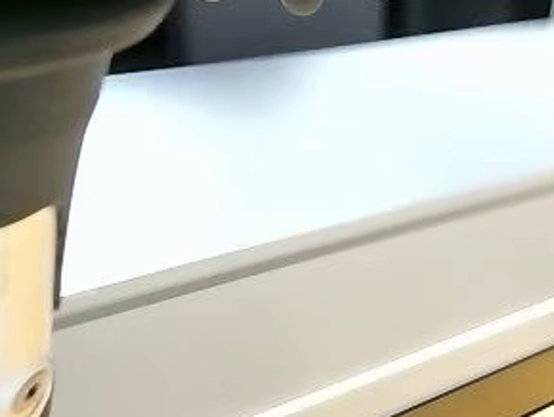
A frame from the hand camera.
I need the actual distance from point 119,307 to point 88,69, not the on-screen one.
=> Around 23.3 inches, point to point.
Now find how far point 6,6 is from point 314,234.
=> 25.6 inches or so.
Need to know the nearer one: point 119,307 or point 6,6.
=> Point 6,6.
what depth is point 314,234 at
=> About 27.6 inches from the camera.
